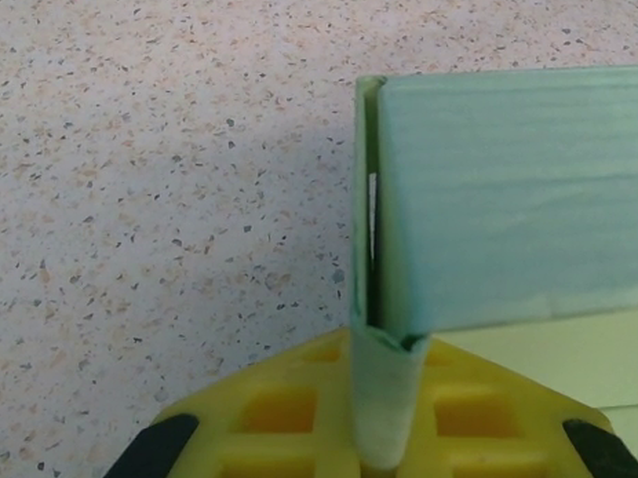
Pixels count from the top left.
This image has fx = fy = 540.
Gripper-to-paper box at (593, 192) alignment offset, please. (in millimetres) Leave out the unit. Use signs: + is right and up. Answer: 22, 44
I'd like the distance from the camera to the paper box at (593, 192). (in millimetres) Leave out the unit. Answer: 56
